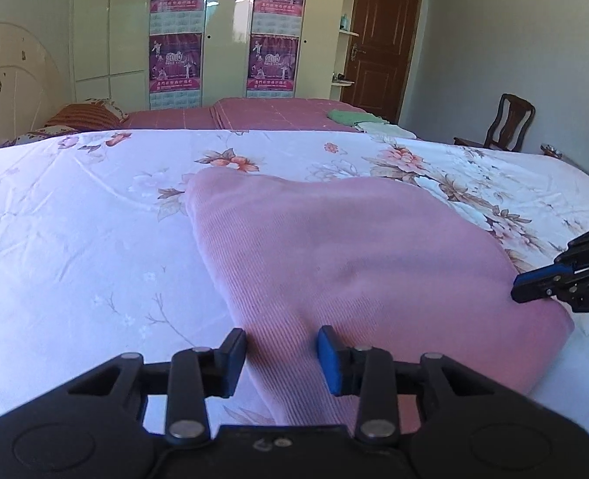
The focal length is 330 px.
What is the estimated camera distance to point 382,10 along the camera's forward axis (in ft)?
8.627

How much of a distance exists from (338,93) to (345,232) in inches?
119.93

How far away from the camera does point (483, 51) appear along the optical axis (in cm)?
227.8

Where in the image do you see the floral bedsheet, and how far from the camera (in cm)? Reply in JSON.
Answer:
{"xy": [52, 234], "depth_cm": 22.9}

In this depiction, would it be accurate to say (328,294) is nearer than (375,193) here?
Yes

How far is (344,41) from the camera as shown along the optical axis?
2.667 meters

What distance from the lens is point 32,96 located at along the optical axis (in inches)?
41.47

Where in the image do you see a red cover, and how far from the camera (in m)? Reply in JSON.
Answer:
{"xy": [275, 114], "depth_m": 1.595}

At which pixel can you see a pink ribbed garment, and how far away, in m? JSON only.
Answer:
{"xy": [357, 260], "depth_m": 0.210}

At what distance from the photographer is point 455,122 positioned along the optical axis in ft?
9.312

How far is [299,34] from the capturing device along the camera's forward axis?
2189mm

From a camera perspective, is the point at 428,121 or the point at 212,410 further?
the point at 428,121

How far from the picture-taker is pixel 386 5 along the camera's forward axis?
8.565 ft

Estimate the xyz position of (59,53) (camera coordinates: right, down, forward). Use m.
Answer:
(-1.462, -1.218, 1.392)

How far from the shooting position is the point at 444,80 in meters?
2.839

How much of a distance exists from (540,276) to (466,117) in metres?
3.150

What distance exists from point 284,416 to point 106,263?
17.4 centimetres

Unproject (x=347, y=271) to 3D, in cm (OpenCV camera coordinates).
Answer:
(3.2, 1.9, 19.6)

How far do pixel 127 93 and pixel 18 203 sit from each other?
86.88 inches

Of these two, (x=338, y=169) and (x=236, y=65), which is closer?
(x=338, y=169)
